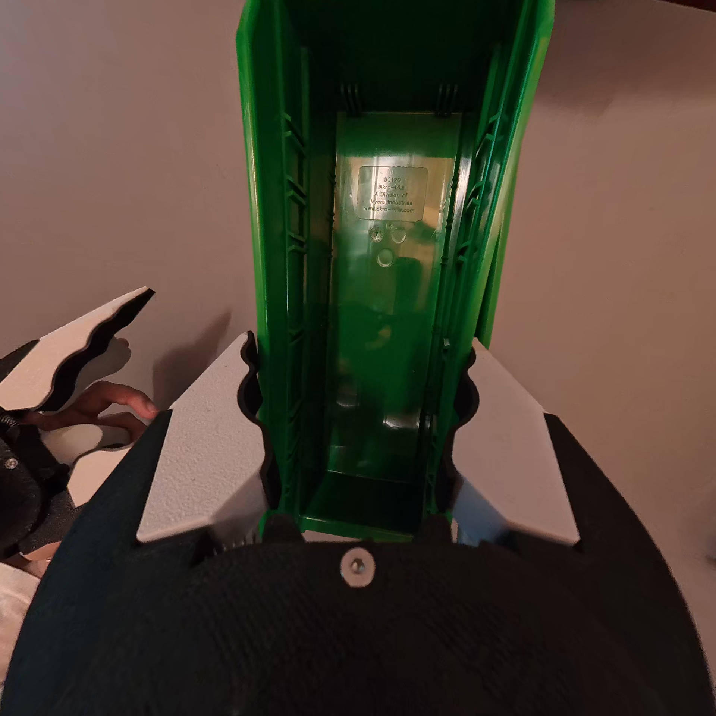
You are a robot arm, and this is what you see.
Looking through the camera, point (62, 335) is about 180 millimetres away.
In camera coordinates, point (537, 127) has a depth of 220 millimetres.
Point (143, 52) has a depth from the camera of 243 millimetres.
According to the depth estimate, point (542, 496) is 64 millimetres from the camera.
